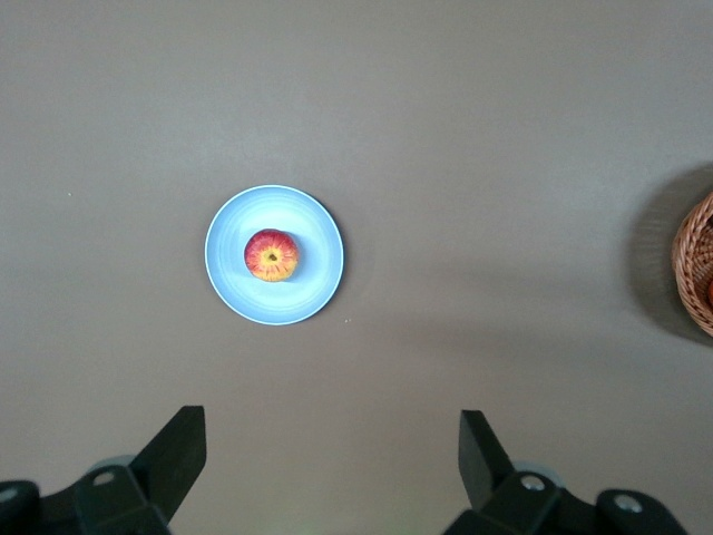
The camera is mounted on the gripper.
(1) So how far away from us is the spot at pixel x=638, y=363 in this picture? Reply in plain English.
Solution: Looking through the camera, the spot at pixel x=638, y=363 is about 625 millimeters away.
(2) Where along the depth axis is the spot at pixel x=108, y=230, counting from the camera? Reply in plain English.
Solution: As far as I can tell, the spot at pixel x=108, y=230 is 648 millimeters from the camera.
(3) Between the spot at pixel x=638, y=363 and the spot at pixel x=299, y=219, how far is it? Reply in plain English.
Solution: In the real scene, the spot at pixel x=299, y=219 and the spot at pixel x=638, y=363 are separated by 537 millimeters, point to point.
(4) Judge whether the spot at pixel x=406, y=474 lies more than 310 millimeters away from the camera. Reply YES or NO.
Solution: YES.
(5) Give me the depth of the spot at pixel x=451, y=101. Reply in plain English.
Solution: The distance from the camera to the spot at pixel x=451, y=101 comes out to 587 millimeters.
(6) Estimate the real-world distance between the spot at pixel x=108, y=230 and the spot at pixel x=451, y=101. Reply in plain English.
Solution: From the spot at pixel x=108, y=230 to the spot at pixel x=451, y=101 it is 536 millimeters.
(7) Give me the depth of the spot at pixel x=304, y=161. Reply in plain English.
Solution: From the viewpoint of this photo, the spot at pixel x=304, y=161 is 613 millimeters away.
